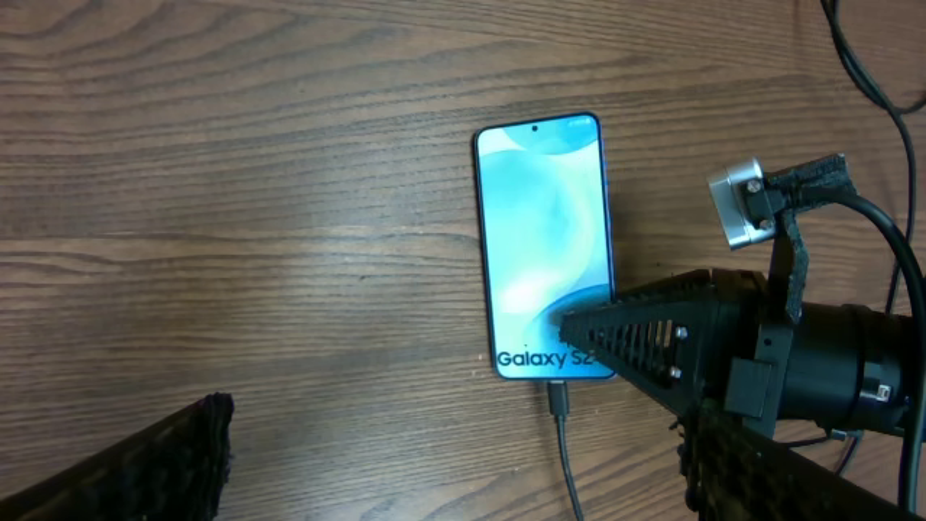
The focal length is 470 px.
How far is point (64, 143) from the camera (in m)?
0.23
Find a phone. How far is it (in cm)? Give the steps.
Pixel: (541, 178)
Edges: (536, 121), (557, 378)
Size in the image = sqrt((557 - 536)^2 + (378 - 121)^2) = 258 px
Physical size: about 16.1 cm
Depth = focal length * physical size / size in the image = 470 * 16.1 / 258 = 29.3 cm
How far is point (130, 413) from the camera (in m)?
0.24
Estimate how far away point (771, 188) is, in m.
0.21
